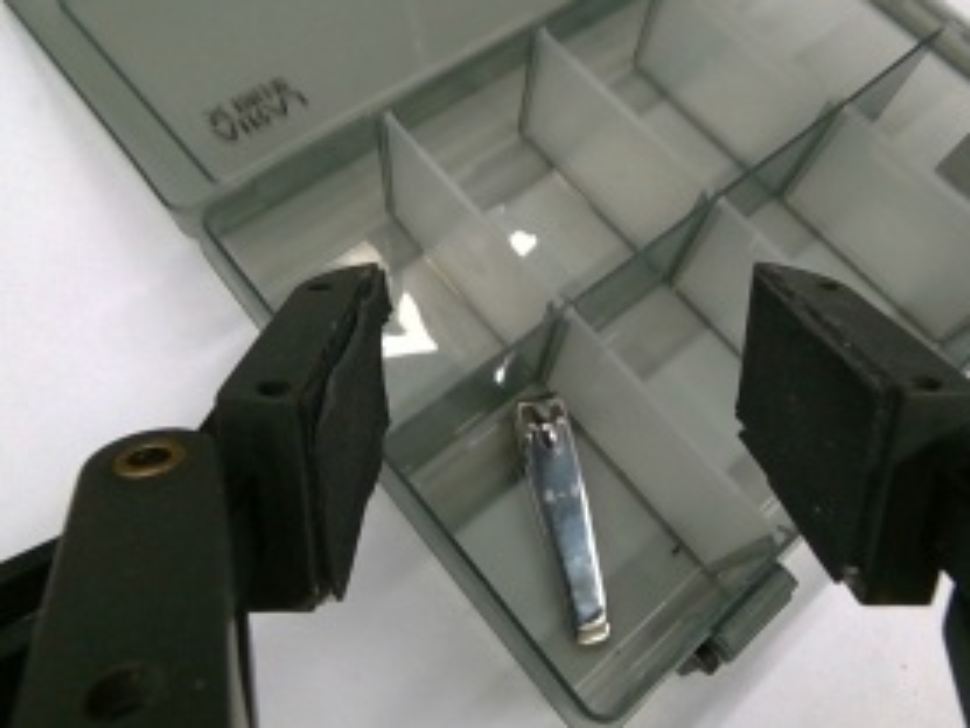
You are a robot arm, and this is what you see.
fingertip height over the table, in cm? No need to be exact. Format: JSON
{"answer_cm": 8}
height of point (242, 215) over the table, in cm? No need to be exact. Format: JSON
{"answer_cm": 3}
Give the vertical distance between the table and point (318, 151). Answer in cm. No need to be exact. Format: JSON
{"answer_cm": 3}
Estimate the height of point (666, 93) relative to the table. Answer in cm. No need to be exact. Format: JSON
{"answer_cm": 0}
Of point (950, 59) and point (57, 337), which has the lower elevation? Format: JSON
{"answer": "point (57, 337)"}
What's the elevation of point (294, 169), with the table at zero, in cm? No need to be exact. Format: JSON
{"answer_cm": 3}
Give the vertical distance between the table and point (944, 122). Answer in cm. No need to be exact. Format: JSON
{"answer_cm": 2}
